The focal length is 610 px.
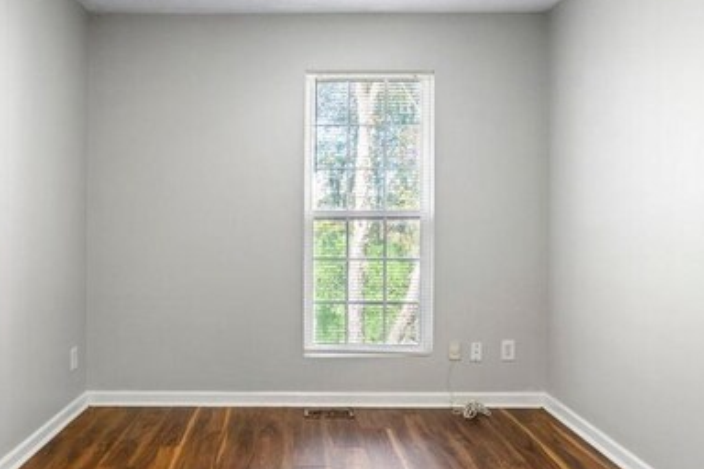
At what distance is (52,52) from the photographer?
3.46 meters

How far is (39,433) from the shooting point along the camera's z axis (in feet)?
10.6

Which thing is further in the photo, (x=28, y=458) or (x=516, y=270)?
(x=516, y=270)

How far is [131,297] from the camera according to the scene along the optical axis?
394cm

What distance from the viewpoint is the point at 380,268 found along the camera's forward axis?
3.97 meters

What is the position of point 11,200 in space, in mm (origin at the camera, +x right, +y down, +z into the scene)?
(-1590, -154, 2981)

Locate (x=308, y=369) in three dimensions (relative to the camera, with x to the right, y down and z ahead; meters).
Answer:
(-0.27, 0.87, 3.90)

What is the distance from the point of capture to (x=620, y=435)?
9.47ft

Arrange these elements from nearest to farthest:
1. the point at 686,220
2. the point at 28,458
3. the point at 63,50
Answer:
the point at 686,220, the point at 28,458, the point at 63,50

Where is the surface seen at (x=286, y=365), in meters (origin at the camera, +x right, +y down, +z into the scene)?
(-0.41, 0.84, 3.90)

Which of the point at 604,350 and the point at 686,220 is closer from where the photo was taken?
the point at 686,220

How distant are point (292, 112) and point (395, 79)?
0.70m

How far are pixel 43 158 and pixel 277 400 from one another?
1940 millimetres

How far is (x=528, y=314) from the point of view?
3877 millimetres

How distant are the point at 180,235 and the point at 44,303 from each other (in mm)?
886

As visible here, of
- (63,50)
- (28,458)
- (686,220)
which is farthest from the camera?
(63,50)

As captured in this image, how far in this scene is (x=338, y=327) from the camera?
13.0 ft

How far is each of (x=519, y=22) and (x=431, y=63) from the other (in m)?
0.62

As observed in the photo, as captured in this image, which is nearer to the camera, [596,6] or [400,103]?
[596,6]

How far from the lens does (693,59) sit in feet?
7.83

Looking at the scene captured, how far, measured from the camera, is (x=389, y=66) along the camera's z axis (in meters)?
3.91

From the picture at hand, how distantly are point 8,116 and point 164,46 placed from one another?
4.13ft

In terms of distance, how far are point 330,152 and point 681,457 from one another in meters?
2.61
